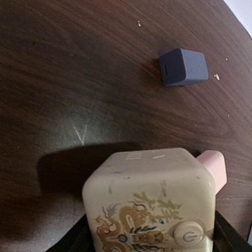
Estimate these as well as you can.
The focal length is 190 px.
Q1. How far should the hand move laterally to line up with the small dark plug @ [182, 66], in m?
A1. Right: 0.023 metres.

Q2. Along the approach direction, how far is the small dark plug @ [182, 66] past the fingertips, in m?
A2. 0.087 metres.

